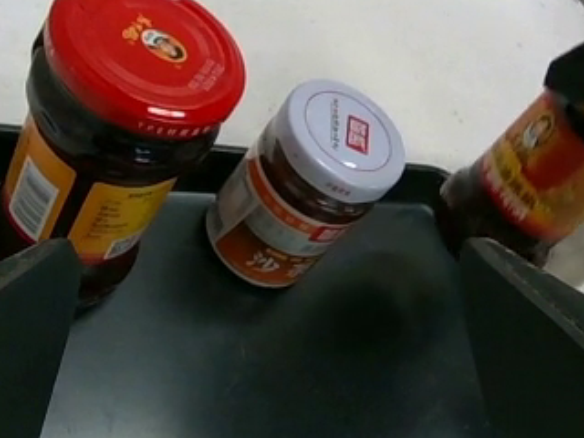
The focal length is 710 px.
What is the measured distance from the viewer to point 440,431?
0.372 meters

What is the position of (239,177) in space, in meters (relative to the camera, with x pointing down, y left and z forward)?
(-0.020, 0.025, 0.335)

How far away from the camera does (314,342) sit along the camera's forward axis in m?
0.364

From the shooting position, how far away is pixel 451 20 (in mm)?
635

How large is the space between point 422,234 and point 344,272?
0.076 metres

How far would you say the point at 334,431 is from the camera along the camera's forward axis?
34.1 centimetres

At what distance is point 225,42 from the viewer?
0.243 metres

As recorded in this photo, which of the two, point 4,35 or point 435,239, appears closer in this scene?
point 4,35

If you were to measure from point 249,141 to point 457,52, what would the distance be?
267 millimetres

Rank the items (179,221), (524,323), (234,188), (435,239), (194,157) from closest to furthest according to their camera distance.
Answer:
(524,323)
(194,157)
(234,188)
(179,221)
(435,239)

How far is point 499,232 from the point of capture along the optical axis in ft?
1.141

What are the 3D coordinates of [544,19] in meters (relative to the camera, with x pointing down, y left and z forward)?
(-0.211, -0.267, 0.740)

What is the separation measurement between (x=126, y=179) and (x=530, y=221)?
0.645 feet

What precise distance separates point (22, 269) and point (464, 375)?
322mm

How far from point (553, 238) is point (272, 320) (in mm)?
143

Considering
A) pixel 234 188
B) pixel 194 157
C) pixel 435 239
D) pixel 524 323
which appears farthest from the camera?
pixel 435 239

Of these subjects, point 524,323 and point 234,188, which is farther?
point 234,188

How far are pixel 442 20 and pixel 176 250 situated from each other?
38.4 centimetres

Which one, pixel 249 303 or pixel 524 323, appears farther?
pixel 249 303

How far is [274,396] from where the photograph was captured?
1.100 ft

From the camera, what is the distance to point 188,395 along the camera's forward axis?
1.034 ft

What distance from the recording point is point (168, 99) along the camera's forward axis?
0.702 ft

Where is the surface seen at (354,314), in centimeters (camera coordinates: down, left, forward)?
(5.1, -3.4, 38.7)
